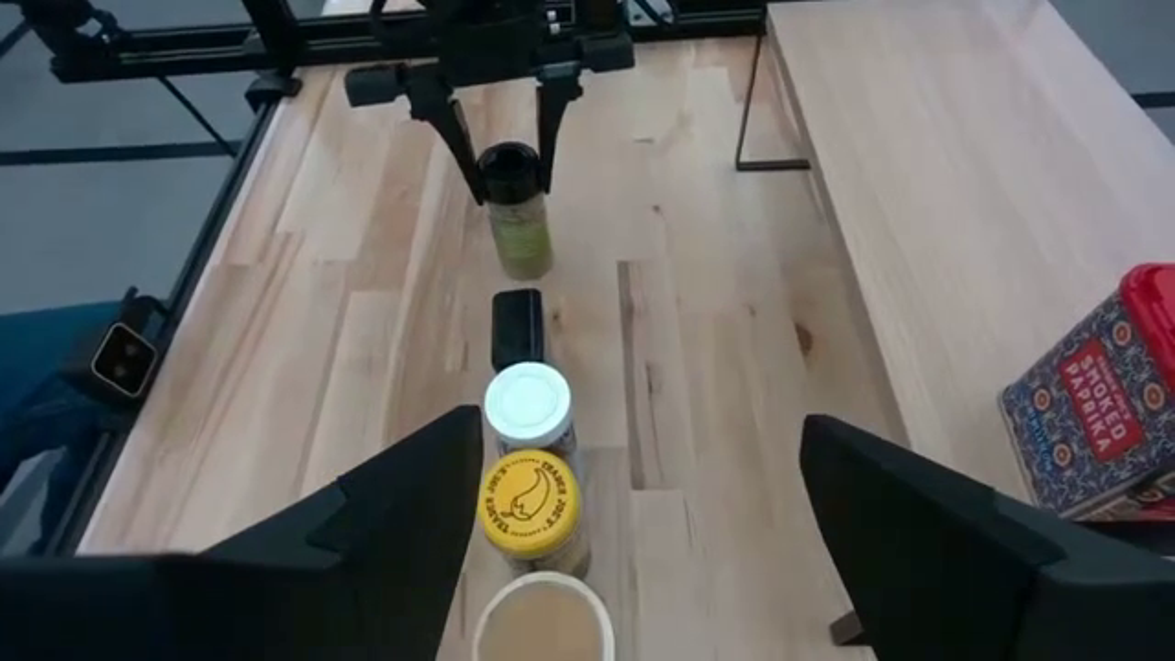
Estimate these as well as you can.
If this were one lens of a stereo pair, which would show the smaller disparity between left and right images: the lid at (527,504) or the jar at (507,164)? the jar
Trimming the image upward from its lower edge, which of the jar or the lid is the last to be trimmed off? the jar
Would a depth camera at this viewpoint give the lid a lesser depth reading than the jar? yes
